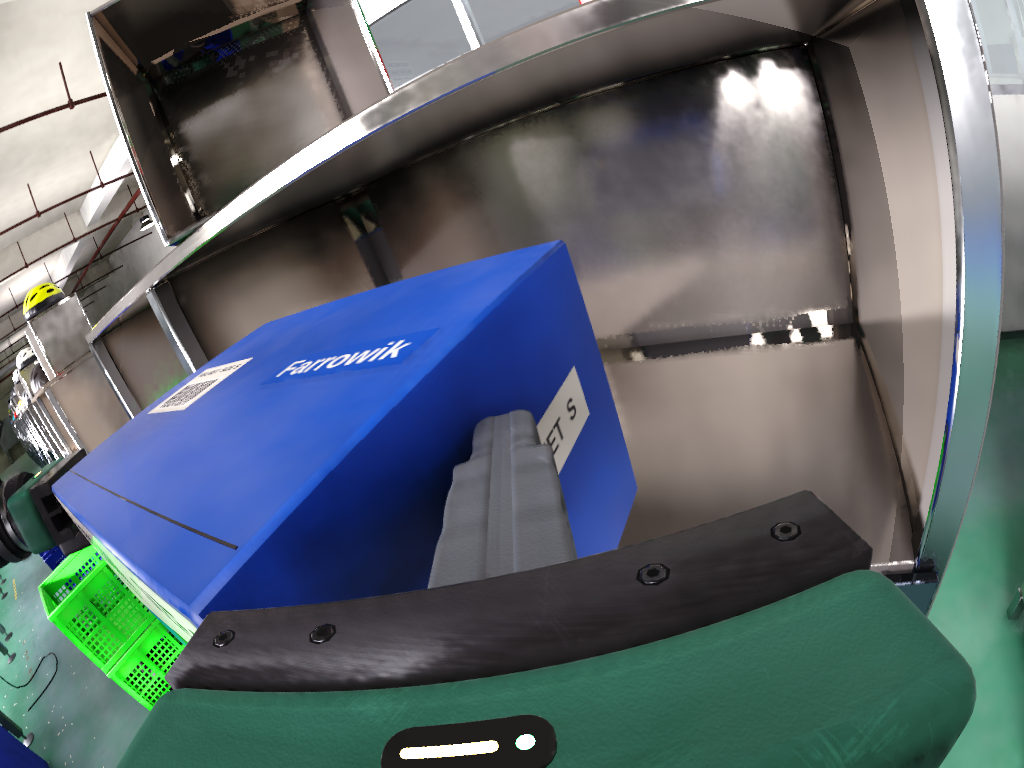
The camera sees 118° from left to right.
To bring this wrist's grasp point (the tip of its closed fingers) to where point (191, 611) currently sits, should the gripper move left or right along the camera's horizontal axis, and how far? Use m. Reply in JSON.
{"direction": "left", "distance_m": 0.068}

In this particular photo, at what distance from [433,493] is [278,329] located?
0.840ft

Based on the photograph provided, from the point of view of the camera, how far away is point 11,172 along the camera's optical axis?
357.2cm

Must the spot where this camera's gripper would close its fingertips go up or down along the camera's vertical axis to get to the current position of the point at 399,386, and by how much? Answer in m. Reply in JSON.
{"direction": "up", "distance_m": 0.021}

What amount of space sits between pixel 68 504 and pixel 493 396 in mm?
234

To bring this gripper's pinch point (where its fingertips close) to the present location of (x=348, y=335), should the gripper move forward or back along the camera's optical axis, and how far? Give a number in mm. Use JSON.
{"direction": "forward", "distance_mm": 53}

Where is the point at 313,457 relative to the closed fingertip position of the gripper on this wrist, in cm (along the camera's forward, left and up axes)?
(-5.7, 5.3, 0.2)

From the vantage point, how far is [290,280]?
2.490 ft

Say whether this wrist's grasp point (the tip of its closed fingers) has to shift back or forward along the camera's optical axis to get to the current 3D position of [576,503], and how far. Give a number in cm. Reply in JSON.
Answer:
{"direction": "forward", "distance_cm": 6.1}

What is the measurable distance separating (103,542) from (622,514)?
0.28m

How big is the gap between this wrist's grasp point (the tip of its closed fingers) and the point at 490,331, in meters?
0.04

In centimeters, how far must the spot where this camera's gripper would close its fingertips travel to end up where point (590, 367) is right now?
10.5

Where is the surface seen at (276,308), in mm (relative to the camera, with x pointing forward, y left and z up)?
(733, 378, 121)

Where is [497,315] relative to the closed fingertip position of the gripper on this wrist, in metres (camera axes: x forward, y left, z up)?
(0.011, 0.005, 0.049)

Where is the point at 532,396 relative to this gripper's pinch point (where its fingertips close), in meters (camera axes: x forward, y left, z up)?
(0.030, -0.009, 0.017)

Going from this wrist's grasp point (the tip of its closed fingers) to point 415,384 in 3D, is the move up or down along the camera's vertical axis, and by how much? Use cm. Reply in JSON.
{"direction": "up", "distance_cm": 2.2}

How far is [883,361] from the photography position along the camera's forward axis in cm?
44.0

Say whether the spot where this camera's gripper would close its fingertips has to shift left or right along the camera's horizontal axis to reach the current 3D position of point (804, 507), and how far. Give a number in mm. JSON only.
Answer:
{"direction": "right", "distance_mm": 45}

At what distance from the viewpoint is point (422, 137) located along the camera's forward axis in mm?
446

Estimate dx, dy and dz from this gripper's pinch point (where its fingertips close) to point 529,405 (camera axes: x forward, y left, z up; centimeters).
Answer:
(2.8, -0.8, 1.3)
